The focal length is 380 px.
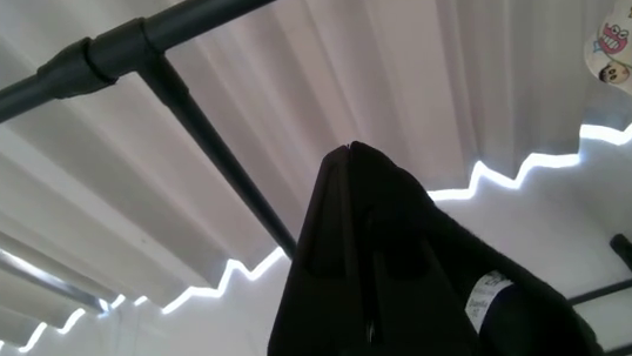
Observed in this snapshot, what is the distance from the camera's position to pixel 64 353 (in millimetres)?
1490

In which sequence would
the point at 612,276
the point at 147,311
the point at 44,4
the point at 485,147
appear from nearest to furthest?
the point at 44,4 < the point at 612,276 < the point at 485,147 < the point at 147,311

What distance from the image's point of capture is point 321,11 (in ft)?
2.726

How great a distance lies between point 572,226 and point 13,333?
2.091 metres

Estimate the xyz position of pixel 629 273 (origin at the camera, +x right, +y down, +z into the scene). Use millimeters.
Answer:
(847, 258, 1027)

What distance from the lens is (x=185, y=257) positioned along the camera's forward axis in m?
1.297

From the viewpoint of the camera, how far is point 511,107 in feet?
3.655

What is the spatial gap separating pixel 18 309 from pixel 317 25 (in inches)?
60.30

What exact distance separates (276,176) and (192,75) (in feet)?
1.379

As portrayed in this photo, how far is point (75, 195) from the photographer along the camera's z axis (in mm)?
1044

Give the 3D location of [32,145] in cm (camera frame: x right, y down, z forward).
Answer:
(-67.7, -7.9, 90.4)

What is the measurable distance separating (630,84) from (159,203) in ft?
3.755

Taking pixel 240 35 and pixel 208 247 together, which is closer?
pixel 240 35

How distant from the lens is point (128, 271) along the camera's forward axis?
1.292 m

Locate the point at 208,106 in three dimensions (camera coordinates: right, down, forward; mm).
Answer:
(-269, -179, 949)

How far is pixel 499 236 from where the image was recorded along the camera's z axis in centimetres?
120.5

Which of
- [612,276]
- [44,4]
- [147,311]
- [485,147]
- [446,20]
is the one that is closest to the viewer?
[44,4]

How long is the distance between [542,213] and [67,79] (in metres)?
1.308

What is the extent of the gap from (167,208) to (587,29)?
1.271 metres

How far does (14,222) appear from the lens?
109.1cm

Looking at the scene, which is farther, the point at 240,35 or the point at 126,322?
the point at 126,322

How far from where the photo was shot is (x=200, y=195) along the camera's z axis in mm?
1149
